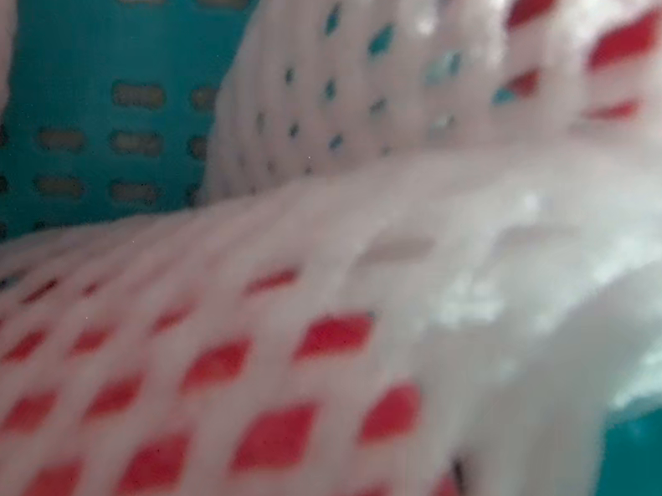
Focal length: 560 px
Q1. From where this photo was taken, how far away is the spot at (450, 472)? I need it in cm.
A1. 5.4 centimeters

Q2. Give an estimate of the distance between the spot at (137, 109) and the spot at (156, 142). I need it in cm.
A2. 0.7 centimeters

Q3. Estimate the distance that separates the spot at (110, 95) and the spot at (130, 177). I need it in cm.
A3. 1.5 centimeters

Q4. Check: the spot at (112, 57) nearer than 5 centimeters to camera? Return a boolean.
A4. false

